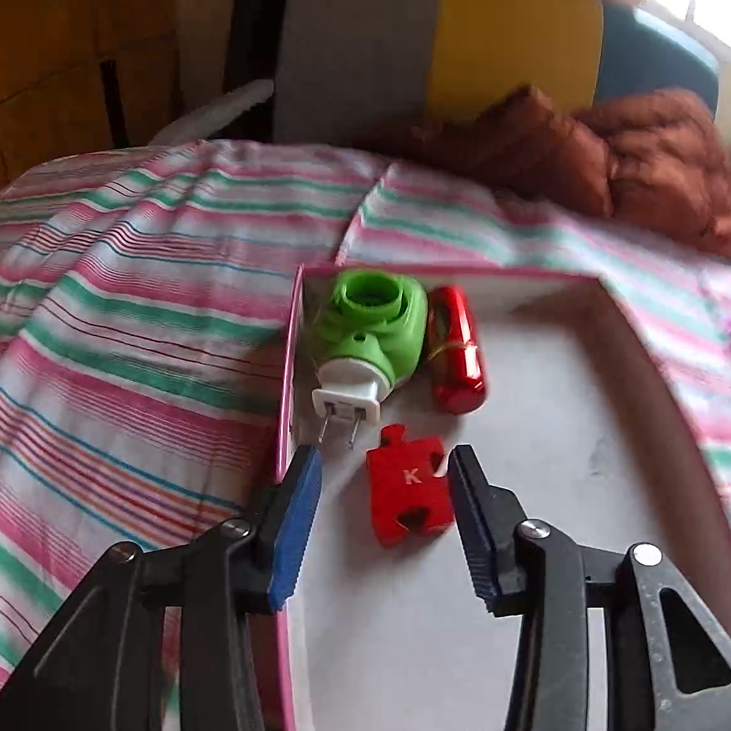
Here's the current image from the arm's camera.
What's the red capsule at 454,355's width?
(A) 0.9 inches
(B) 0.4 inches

(A) 0.9 inches

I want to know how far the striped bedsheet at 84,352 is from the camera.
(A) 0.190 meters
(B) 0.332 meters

(A) 0.190 meters

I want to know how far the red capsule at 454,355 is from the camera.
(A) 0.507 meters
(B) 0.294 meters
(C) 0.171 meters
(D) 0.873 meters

(C) 0.171 meters

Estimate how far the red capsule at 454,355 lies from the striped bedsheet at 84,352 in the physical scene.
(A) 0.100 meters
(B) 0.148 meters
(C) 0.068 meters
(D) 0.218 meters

(D) 0.218 meters

